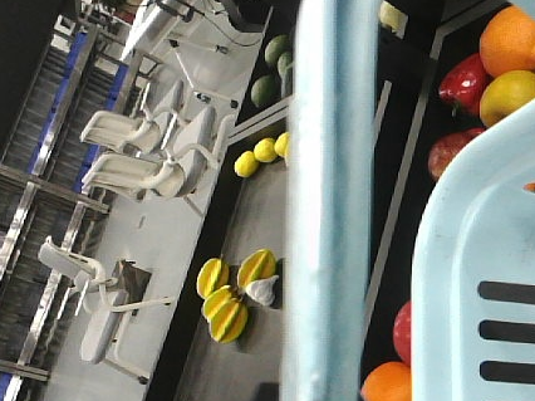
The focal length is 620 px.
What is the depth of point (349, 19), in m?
0.076
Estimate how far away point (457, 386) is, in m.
0.247
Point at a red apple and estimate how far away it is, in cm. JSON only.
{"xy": [402, 324], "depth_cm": 70.8}
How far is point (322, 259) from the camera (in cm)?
7.6
